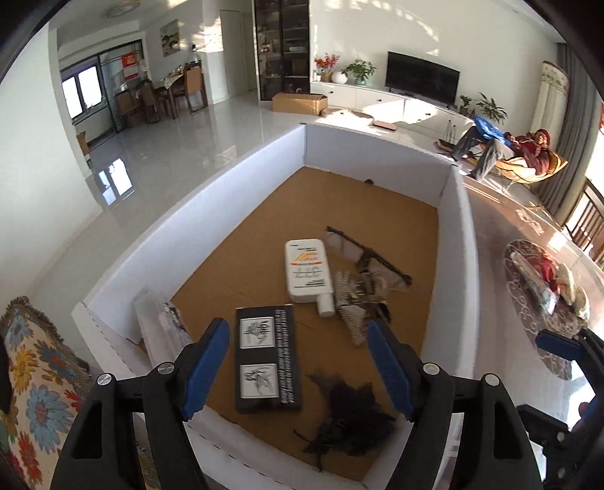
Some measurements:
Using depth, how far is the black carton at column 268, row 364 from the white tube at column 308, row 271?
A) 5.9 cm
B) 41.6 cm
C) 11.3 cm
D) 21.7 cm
C) 11.3 cm
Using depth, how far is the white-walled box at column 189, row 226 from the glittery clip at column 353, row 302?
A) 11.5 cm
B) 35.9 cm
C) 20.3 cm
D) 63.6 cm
C) 20.3 cm
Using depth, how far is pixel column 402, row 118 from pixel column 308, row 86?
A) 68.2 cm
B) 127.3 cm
B) 127.3 cm
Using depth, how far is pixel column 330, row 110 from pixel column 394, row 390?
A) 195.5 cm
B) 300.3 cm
B) 300.3 cm
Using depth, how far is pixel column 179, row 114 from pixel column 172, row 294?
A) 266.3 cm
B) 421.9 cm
B) 421.9 cm
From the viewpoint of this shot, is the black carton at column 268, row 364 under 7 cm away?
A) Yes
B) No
B) No
